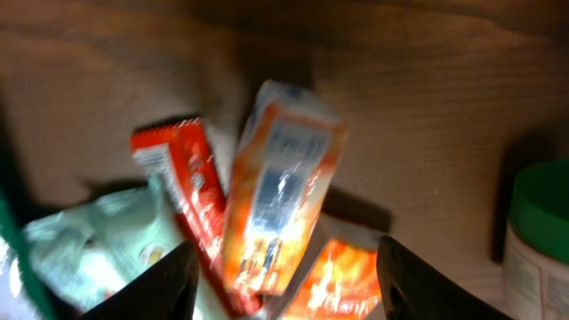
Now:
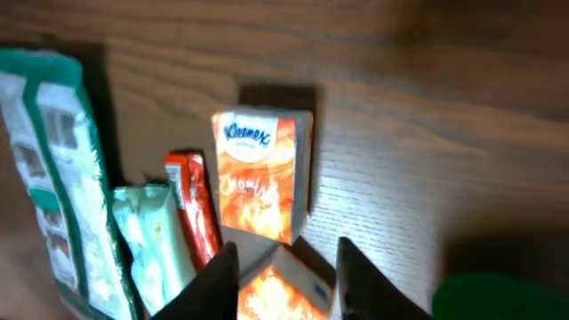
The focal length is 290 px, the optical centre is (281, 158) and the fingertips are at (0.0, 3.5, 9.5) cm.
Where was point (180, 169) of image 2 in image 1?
[166, 152]
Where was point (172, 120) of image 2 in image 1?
[133, 77]
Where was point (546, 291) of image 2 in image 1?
out of view
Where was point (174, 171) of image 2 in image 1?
[156, 157]
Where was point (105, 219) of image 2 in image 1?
[19, 286]
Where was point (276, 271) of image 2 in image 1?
[338, 242]
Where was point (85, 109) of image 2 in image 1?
out of view
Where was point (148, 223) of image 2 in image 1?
[131, 252]
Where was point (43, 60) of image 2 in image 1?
out of view
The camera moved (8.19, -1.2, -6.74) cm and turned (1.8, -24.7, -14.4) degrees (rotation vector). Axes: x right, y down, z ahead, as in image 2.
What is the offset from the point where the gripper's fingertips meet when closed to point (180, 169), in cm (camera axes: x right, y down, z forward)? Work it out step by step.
Match in image 1: (166, 152)
Lens distortion: small
Without the rotation = (166, 152) rotated by (-1.8, 24.7, 14.4) degrees = (299, 150)
Disparity in x = 299 − 180 = 119 px
Pixels from centre = 299 − 281 = 18 px
Depth = (focal length × move right − pixels from centre × move ahead) / disparity = (290 × 8.19 − 18 × (-6.74)) / 119 = (2375.1 − (-121.32)) / 119 = 2496.42 / 119 = 21.0 cm
Right of the camera = (x − centre x) × depth / focal length = (180 − 281) × 21.0 / 290 = -7.3 cm
Down from the camera = (y − centre y) × depth / focal length = (169 − 158) × 21.0 / 290 = 0.8 cm
Offset = (right, down, depth) − fingertips = (-7.3, 0.8, 21.0) − (0.0, 3.5, 9.5) = (-7.3, -2.7, 11.5) cm
Between the fingers? no
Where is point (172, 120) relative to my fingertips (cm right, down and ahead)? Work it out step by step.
Match in image 1: (133, 77)
Lens distortion: small
Without the rotation = (133, 77) rotated by (-1.8, 24.7, 14.4) degrees = (289, 78)
Disparity in x = 289 − 172 = 117 px
Pixels from centre = 289 − 281 = 8 px
Depth = (focal length × move right − pixels from centre × move ahead) / disparity = (290 × 8.19 − 8 × (-6.74)) / 117 = (2375.1 − (-53.92)) / 117 = 2429.02 / 117 = 20.8 cm
Right of the camera = (x − centre x) × depth / focal length = (172 − 281) × 20.8 / 290 = -7.8 cm
Down from the camera = (y − centre y) × depth / focal length = (120 − 158) × 20.8 / 290 = -2.7 cm
Offset = (right, down, depth) − fingertips = (-7.8, -2.7, 20.8) − (0.0, 3.5, 9.5) = (-7.8, -6.2, 11.3) cm
Between the fingers? no
